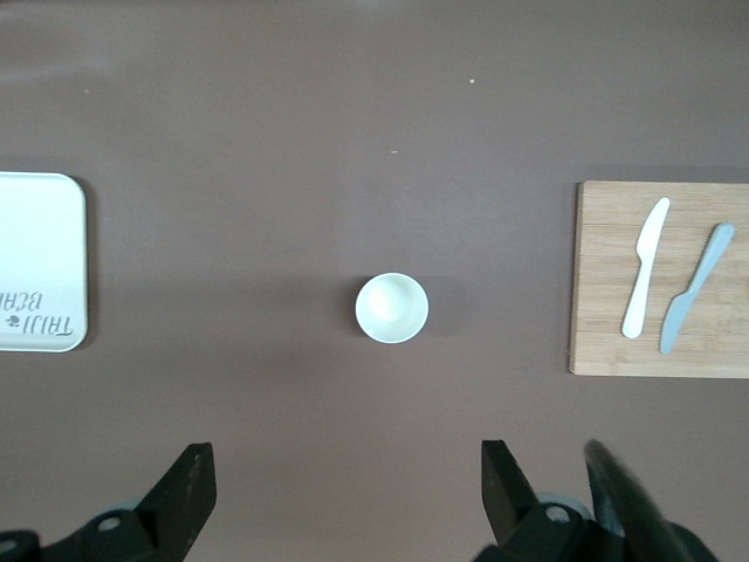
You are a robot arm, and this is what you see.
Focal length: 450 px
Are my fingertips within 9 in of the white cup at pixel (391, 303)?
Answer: Nope
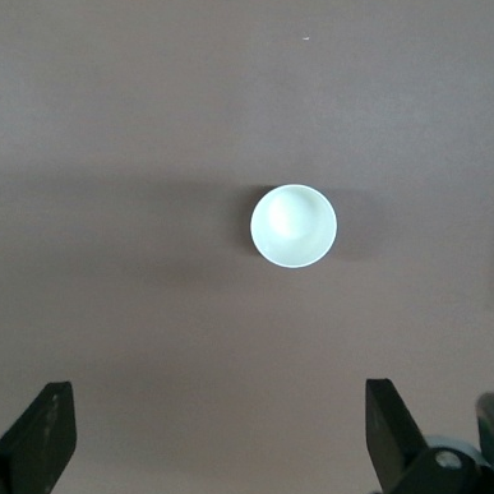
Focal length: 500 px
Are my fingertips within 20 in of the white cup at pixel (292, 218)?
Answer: Yep
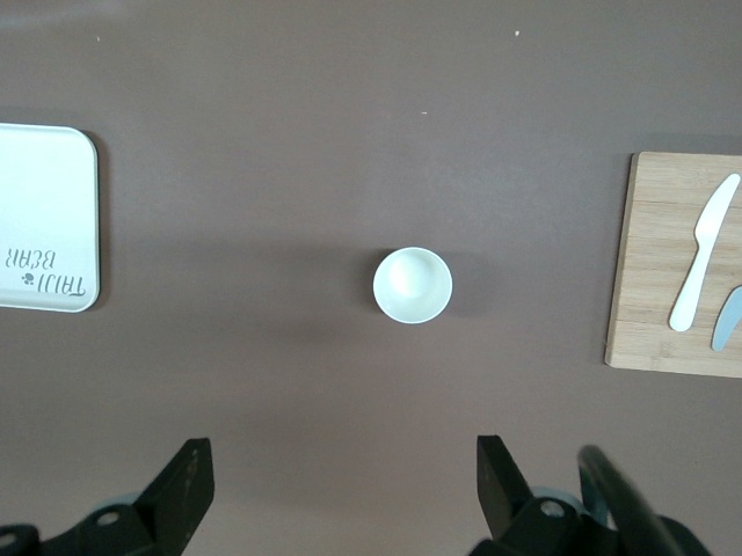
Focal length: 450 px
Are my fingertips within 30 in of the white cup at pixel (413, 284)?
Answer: Yep
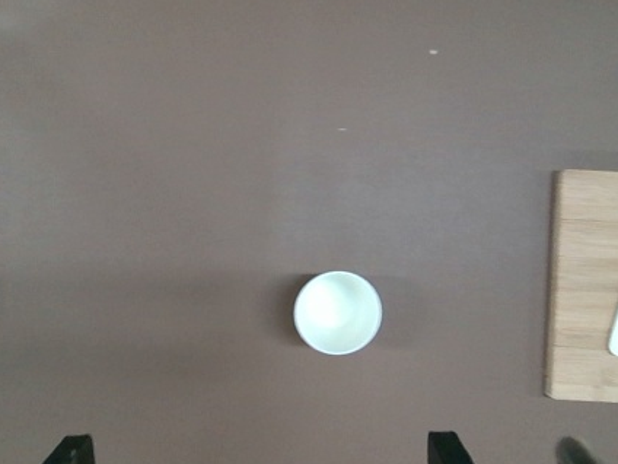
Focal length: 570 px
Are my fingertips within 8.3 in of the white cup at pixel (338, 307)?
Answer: Nope
